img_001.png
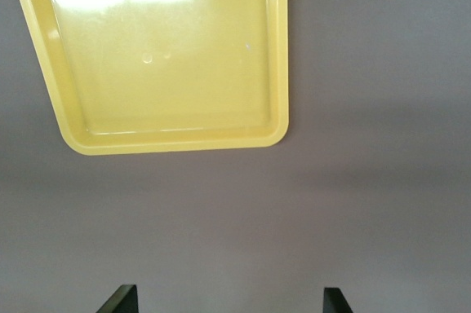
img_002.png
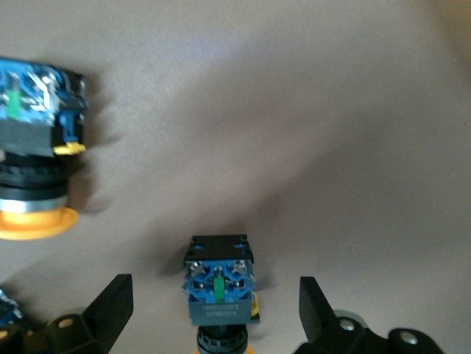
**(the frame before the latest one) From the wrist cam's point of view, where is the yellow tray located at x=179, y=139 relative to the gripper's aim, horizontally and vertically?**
left: 3.8 in; up: 3.2 in

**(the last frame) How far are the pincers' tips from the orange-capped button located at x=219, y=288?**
0.8 in

